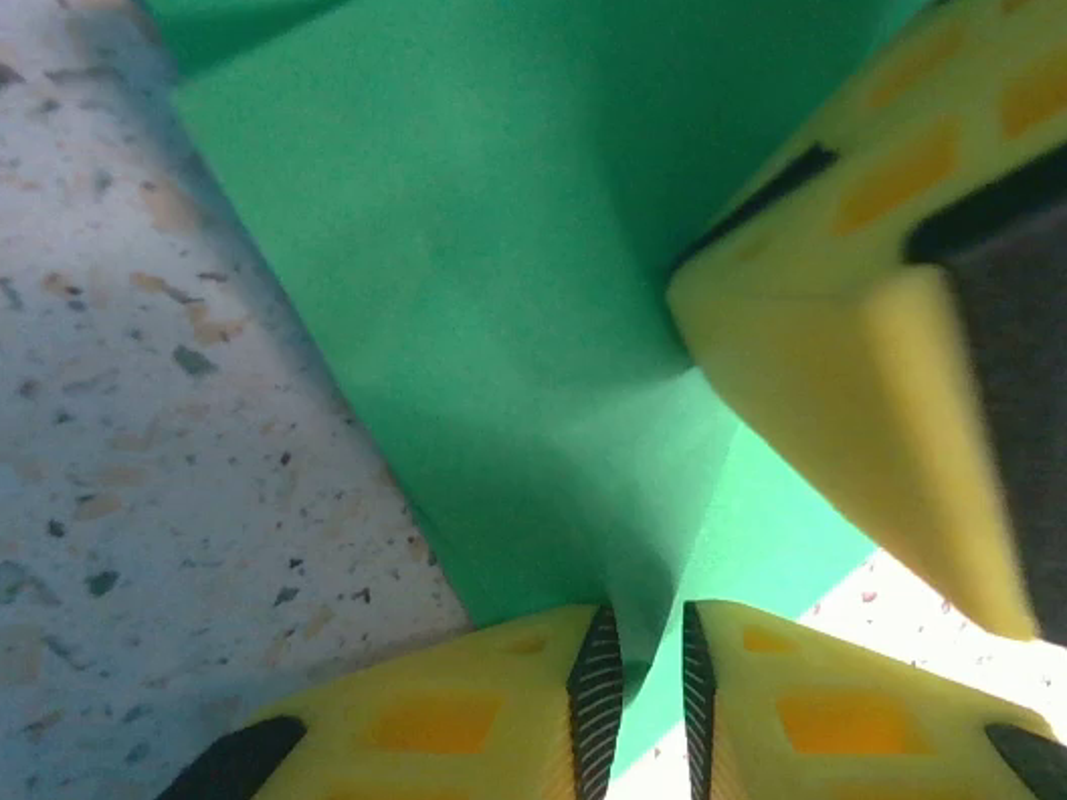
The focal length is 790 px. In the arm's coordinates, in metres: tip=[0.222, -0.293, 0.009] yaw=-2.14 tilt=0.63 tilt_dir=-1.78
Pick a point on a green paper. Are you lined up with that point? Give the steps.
Green paper: pixel (471, 166)
Where the gripper would land if lowered vertically: (637, 633)
Offset right in the picture ≈ -0.017 m
Offset up in the picture ≈ 0.054 m
Picture right, in the arm's axes = (cos(yaw), sin(yaw)) = (cos(-2.14), sin(-2.14)) = (-0.539, -0.842)
Picture up, in the arm's axes = (-sin(yaw), cos(yaw)) = (0.842, -0.539)
Move = offset right × picture right + offset up × picture up = -0.017 × (-0.539, -0.842) + 0.054 × (0.842, -0.539) = (0.055, -0.015) m
Target = tip + move = (0.222, -0.293) + (0.055, -0.015) = (0.277, -0.308) m
Distance to move = √(0.055² + (-0.015)²) = 0.057 m
Lined up (within 0.02 m)? 0.057 ≥ 0.02, so no
